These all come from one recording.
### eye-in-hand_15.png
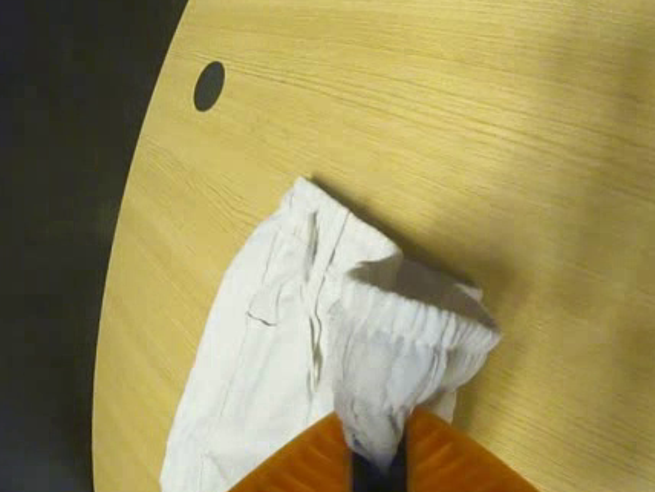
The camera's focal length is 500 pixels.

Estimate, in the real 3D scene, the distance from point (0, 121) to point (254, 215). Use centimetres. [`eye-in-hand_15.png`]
35.2
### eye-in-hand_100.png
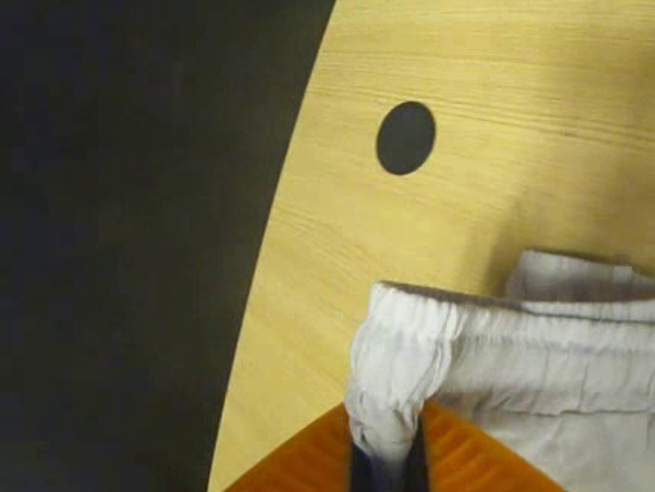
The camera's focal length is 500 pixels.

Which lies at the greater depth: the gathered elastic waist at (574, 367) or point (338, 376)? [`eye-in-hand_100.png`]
point (338, 376)
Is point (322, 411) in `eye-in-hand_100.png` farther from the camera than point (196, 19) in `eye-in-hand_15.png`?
no
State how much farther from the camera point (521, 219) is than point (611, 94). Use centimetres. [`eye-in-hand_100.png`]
4.2
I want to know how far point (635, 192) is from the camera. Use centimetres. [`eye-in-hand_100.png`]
20.2
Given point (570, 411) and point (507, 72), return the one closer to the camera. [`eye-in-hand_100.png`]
point (570, 411)
